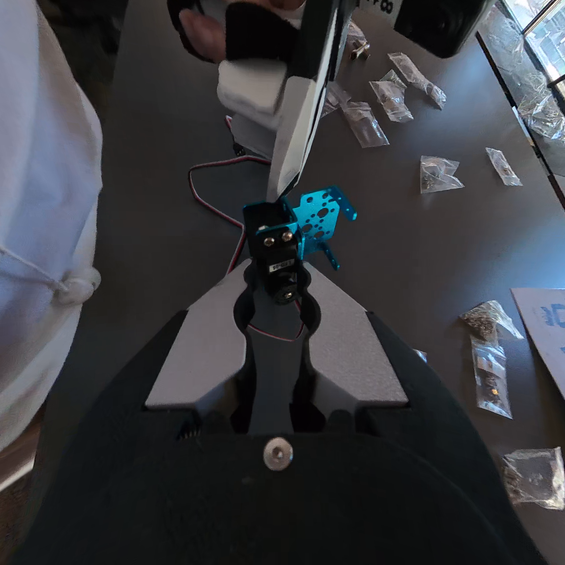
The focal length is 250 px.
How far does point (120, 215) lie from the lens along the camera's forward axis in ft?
0.537

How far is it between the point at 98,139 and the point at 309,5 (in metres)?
0.143

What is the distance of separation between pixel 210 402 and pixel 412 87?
0.461m

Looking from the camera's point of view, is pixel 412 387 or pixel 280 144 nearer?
pixel 412 387

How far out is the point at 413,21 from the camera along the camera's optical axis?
162 millimetres

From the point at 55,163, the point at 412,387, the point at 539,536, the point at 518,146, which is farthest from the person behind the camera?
the point at 518,146

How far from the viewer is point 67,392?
12.6 centimetres

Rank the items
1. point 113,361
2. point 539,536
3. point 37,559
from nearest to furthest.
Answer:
point 37,559 → point 113,361 → point 539,536

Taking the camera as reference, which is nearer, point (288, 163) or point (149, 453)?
point (149, 453)

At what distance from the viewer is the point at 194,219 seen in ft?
0.587

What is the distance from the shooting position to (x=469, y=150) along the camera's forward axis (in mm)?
336

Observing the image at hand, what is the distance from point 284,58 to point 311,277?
0.122 meters

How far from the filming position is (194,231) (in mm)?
176

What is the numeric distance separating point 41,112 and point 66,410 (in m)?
0.140

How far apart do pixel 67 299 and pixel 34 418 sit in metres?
0.062

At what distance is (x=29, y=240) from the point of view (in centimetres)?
9.9

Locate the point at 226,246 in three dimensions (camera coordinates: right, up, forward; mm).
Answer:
(-41, 27, 180)

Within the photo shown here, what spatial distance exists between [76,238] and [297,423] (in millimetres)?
165

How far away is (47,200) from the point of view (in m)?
0.109

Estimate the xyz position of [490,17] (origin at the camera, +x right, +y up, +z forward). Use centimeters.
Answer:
(45.2, 57.5, 53.5)

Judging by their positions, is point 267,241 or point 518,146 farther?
point 518,146

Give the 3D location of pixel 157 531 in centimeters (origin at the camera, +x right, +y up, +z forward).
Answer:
(-2.1, -4.1, 4.1)

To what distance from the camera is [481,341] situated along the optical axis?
0.735ft
